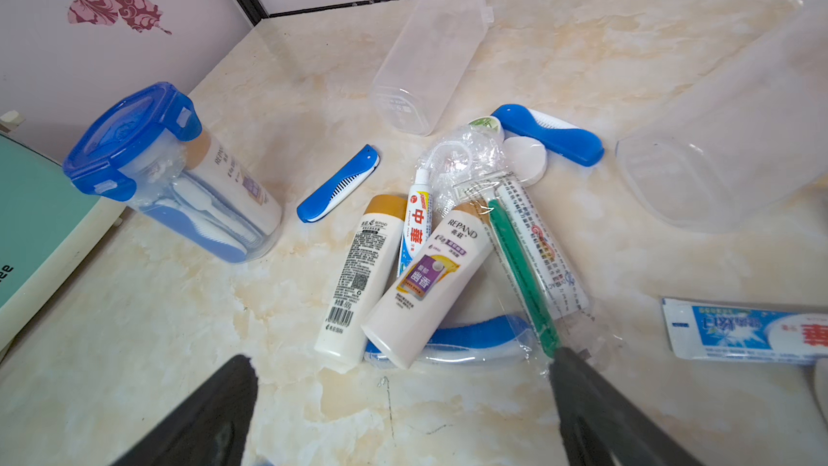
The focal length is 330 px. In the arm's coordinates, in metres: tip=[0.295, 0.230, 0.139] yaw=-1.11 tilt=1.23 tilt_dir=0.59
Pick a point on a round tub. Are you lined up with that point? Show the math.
Round tub: pixel (526, 160)
Where the gripper would land if lowered vertically: (479, 435)
Error right in the image: about 0.066 m
Error up in the image: about 0.166 m
Image right, in the arm's axes = (cos(yaw), sin(yaw)) = (cos(-1.11), sin(-1.11)) = (0.445, -0.896)
Image up, in the arm's axes = (-sin(yaw), cos(yaw)) = (0.896, 0.445)
Move = error right * image right + error up * image up = 0.066 * (0.445, -0.896) + 0.166 * (0.896, 0.445) = (0.178, 0.015) m
Goal = tip + move = (0.295, 0.230) + (0.178, 0.015) = (0.473, 0.245) m
Distance to move = sqrt(0.178^2 + 0.015^2) = 0.179 m
Lined up (within 0.02 m)? 0.179 >= 0.02, so no
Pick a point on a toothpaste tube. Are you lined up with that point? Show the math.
Toothpaste tube: pixel (417, 227)
Where the gripper would land if lowered vertically: (479, 435)
Error right in the image: about -0.025 m
Error up in the image: about 0.120 m
Image right, in the arm's axes = (cos(yaw), sin(yaw)) = (cos(-1.11), sin(-1.11)) = (0.445, -0.896)
Image up, in the arm's axes = (-sin(yaw), cos(yaw)) = (0.896, 0.445)
Move = error right * image right + error up * image up = -0.025 * (0.445, -0.896) + 0.120 * (0.896, 0.445) = (0.096, 0.076) m
Goal = tip + move = (0.295, 0.230) + (0.096, 0.076) = (0.391, 0.306) m
Distance to move = sqrt(0.096^2 + 0.076^2) = 0.122 m
Lined up (within 0.02 m)? 0.122 >= 0.02, so no
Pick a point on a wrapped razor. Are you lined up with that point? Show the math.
Wrapped razor: pixel (523, 278)
Where the gripper would land if lowered vertically: (479, 435)
Error right in the image: about 0.041 m
Error up in the image: about 0.068 m
Image right, in the arm's axes = (cos(yaw), sin(yaw)) = (cos(-1.11), sin(-1.11)) = (0.445, -0.896)
Image up, in the arm's axes = (-sin(yaw), cos(yaw)) = (0.896, 0.445)
Move = error right * image right + error up * image up = 0.041 * (0.445, -0.896) + 0.068 * (0.896, 0.445) = (0.079, -0.006) m
Goal = tip + move = (0.295, 0.230) + (0.079, -0.006) = (0.374, 0.224) m
Distance to move = sqrt(0.079^2 + (-0.006)^2) = 0.079 m
Lined up (within 0.02 m)? 0.079 >= 0.02, so no
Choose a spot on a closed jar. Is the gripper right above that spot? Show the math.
Closed jar: pixel (170, 177)
Where the gripper would land if lowered vertically: (479, 435)
Error right in the image: about -0.180 m
Error up in the image: about 0.134 m
Image right, in the arm's axes = (cos(yaw), sin(yaw)) = (cos(-1.11), sin(-1.11)) = (0.445, -0.896)
Image up, in the arm's axes = (-sin(yaw), cos(yaw)) = (0.896, 0.445)
Move = error right * image right + error up * image up = -0.180 * (0.445, -0.896) + 0.134 * (0.896, 0.445) = (0.040, 0.221) m
Goal = tip + move = (0.295, 0.230) + (0.040, 0.221) = (0.335, 0.451) m
Distance to move = sqrt(0.040^2 + 0.221^2) = 0.225 m
Lined up (within 0.02 m)? 0.225 >= 0.02, so no
